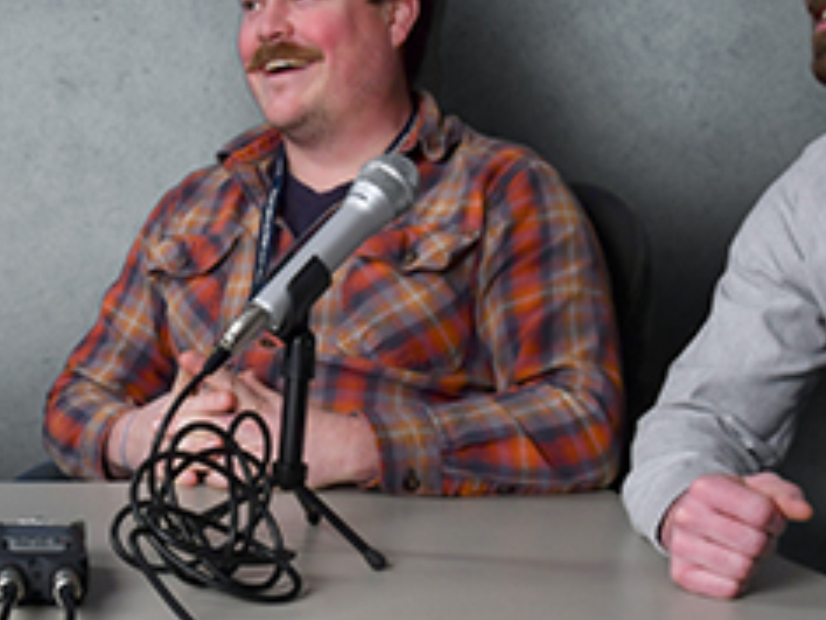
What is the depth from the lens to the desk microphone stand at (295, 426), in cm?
112.7
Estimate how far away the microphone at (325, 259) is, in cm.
112.7
